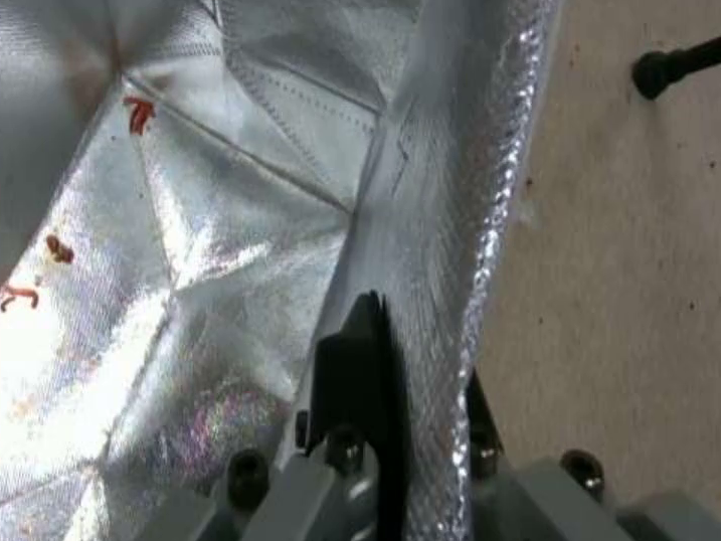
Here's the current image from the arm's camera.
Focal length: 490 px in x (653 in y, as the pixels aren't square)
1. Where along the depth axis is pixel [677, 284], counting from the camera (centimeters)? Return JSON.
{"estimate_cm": 35.6}
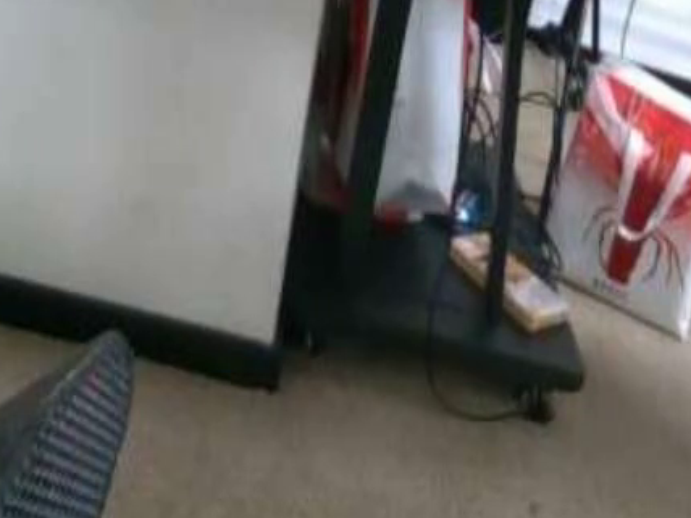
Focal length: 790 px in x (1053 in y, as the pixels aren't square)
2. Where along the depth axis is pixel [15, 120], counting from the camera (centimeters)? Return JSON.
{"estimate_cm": 85.8}
